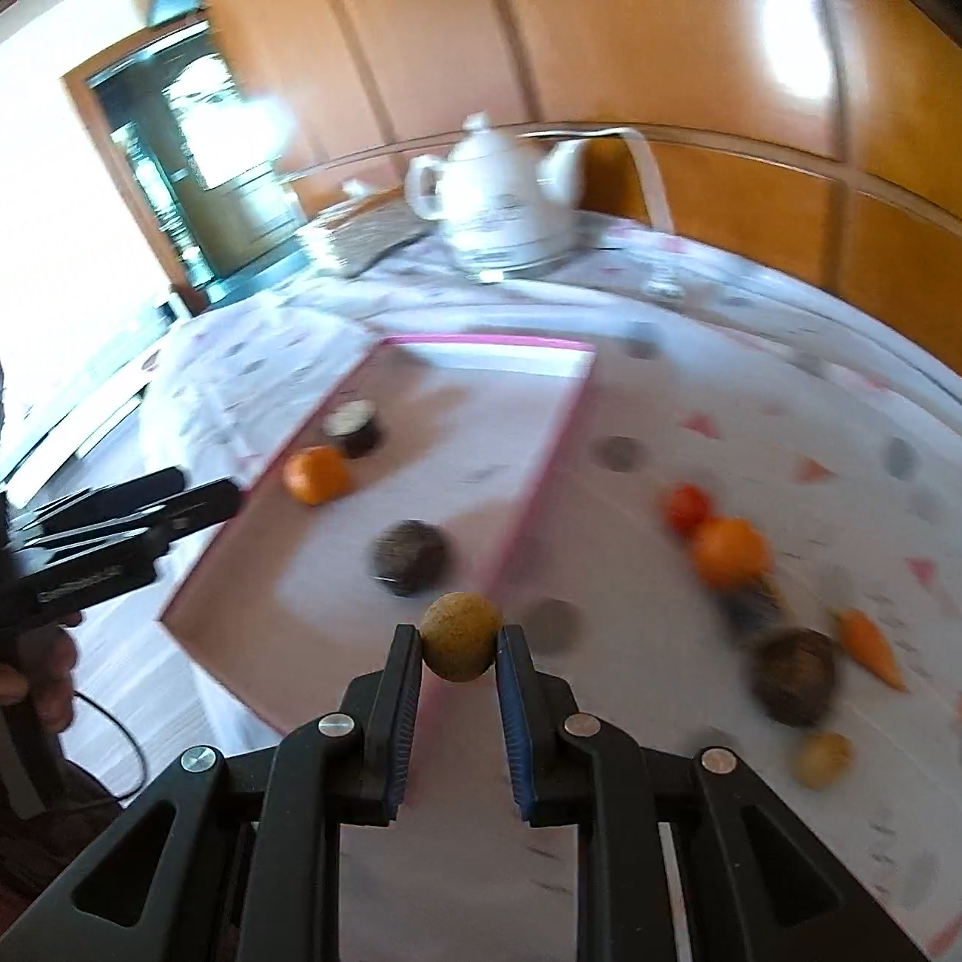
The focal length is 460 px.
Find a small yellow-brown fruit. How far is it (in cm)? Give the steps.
Location: (460, 626)
Endpoints: (447, 680), (468, 593)
Size in the image = sqrt((468 - 447)^2 + (680 - 593)^2) = 89 px
Real size: about 2.4 cm
Distance = focal length * real size / size in the image = 460 * 2.4 / 89 = 12.4 cm
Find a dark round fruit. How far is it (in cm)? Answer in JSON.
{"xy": [793, 673], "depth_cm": 14.8}
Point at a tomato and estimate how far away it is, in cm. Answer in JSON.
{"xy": [687, 505], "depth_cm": 21.1}
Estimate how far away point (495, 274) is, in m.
0.462
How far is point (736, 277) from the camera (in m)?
0.344
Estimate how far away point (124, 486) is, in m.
0.203
